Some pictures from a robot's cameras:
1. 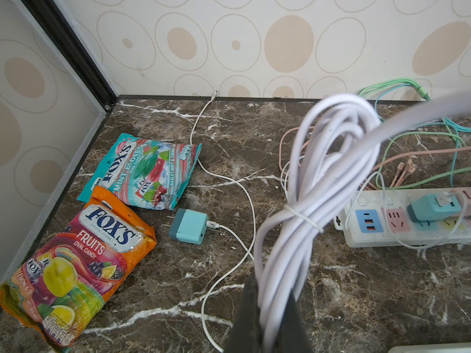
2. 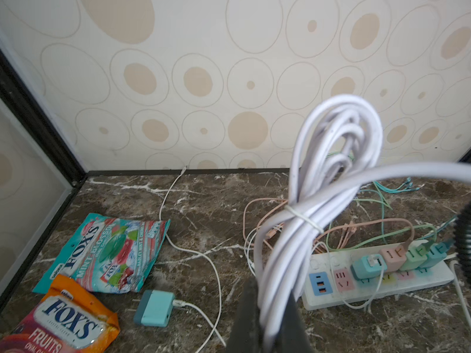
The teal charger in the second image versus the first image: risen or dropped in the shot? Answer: Dropped
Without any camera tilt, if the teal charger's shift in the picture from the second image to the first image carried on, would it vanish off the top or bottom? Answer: Top
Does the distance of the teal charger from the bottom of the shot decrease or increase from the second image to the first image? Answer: Increase
